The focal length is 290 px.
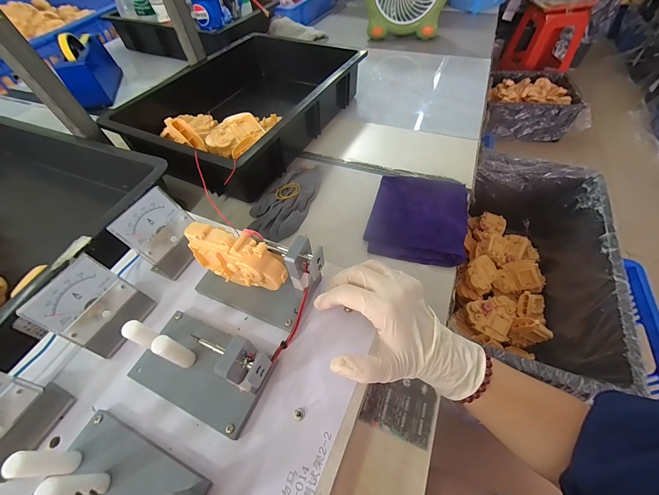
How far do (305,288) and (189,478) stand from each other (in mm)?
168

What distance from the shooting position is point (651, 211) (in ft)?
4.76

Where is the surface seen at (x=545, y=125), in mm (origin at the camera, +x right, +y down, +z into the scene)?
(1194, -672, 1594)

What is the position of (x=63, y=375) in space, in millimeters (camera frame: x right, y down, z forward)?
(-250, 120, 271)

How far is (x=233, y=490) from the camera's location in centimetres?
21.8

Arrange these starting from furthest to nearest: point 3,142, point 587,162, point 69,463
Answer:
point 587,162
point 3,142
point 69,463

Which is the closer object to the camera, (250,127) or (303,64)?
(250,127)

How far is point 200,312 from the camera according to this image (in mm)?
300

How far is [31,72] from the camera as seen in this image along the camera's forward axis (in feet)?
1.28

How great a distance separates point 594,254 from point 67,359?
834mm

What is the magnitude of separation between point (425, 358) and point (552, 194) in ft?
2.22

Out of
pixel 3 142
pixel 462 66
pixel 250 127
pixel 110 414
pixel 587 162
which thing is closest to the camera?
pixel 110 414

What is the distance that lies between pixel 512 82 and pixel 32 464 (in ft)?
7.55

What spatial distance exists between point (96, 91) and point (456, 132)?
2.672ft

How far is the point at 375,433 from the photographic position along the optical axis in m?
0.29

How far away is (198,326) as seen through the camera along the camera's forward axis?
289mm

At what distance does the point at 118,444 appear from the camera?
0.23 meters

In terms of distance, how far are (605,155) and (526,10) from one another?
3.826ft

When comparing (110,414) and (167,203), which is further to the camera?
(167,203)

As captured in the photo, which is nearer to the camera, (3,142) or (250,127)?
(250,127)

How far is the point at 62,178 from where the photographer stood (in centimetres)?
55.3

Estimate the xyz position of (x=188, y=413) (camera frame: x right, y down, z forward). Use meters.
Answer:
(-0.118, 0.139, 0.242)

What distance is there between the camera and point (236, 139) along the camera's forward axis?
472 mm
